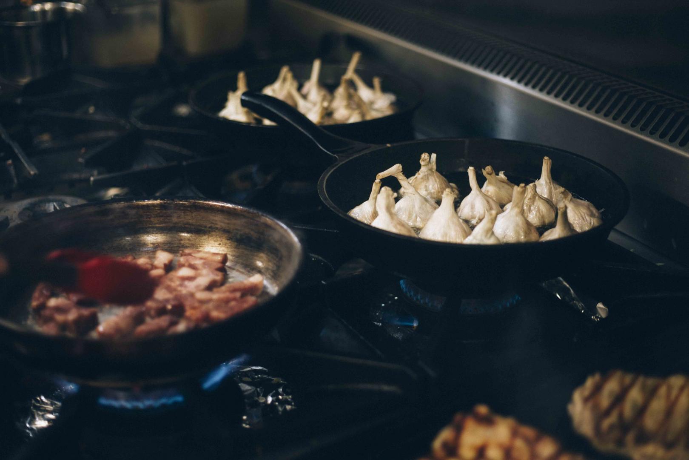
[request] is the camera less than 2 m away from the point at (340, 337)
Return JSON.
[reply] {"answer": true}
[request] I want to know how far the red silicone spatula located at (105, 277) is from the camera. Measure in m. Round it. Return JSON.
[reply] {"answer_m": 0.75}
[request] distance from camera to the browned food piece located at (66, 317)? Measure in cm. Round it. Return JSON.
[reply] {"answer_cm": 79}
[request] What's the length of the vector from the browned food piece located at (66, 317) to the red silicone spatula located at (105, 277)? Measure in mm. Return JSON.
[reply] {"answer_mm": 69}
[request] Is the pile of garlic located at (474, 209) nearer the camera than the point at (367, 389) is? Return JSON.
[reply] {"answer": false}
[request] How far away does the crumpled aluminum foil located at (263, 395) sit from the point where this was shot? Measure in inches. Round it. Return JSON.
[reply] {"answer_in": 32}
